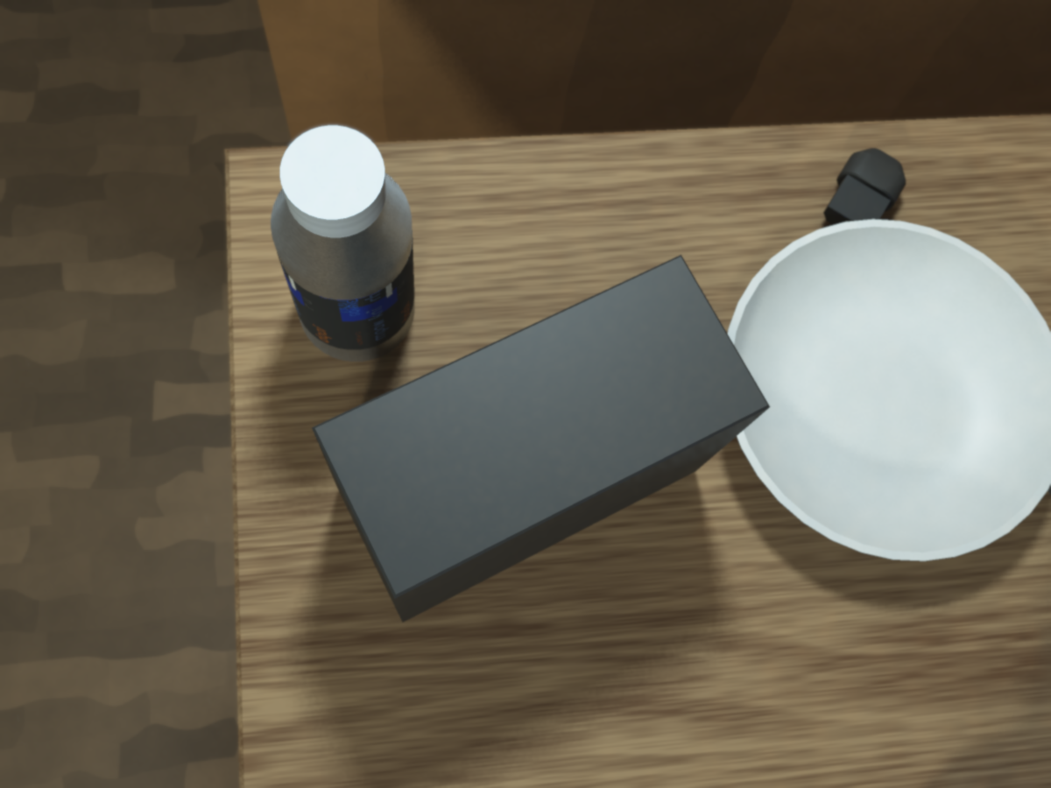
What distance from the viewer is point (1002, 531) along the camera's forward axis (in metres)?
0.398

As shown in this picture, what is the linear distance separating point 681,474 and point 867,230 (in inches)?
4.88

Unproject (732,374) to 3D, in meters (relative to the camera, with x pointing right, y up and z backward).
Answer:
(0.062, 0.006, -0.329)

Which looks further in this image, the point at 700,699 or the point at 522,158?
the point at 522,158

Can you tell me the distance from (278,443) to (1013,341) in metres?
0.287

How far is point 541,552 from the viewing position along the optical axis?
408 mm

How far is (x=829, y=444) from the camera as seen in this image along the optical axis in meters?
0.424

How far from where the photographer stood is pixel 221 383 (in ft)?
4.061

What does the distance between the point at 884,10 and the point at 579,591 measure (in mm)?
540

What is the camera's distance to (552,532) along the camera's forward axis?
35.7 cm

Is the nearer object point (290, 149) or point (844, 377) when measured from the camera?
point (290, 149)

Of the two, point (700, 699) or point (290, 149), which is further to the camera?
point (700, 699)

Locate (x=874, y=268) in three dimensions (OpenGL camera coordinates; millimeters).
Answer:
(139, 50, -437)

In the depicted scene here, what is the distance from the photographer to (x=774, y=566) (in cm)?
41.4

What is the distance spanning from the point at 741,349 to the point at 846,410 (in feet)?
0.168

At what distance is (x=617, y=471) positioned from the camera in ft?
1.044

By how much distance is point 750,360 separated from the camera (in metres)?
0.420
